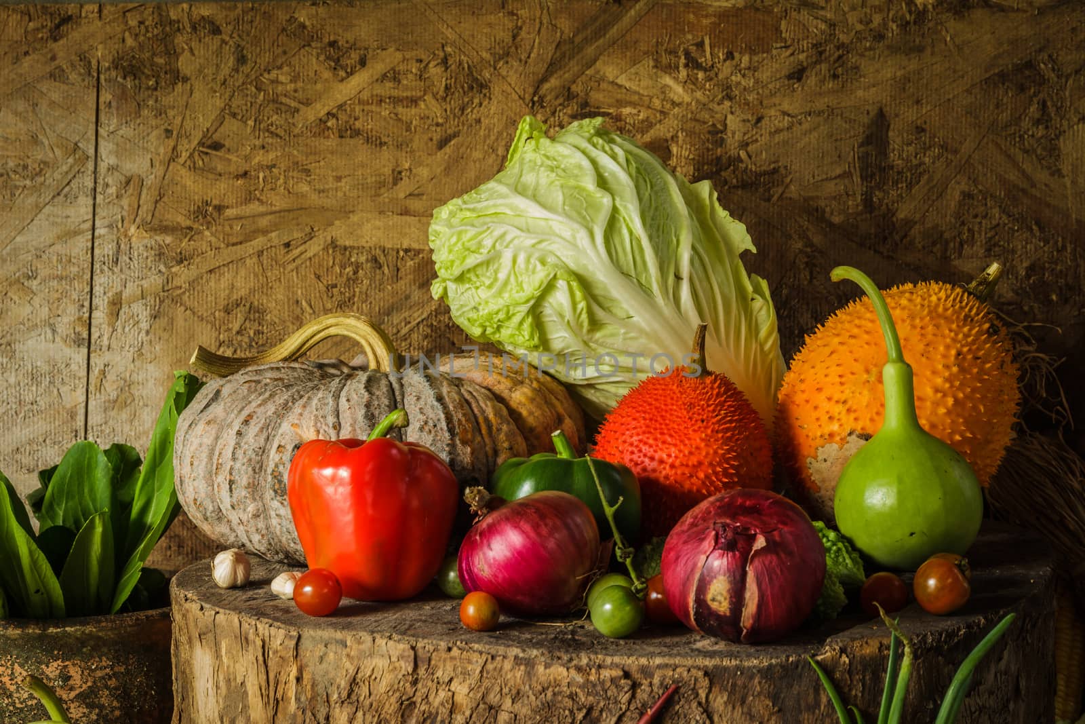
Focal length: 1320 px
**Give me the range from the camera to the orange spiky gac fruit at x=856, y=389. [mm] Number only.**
762

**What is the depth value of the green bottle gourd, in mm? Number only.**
688

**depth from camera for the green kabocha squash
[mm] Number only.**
791

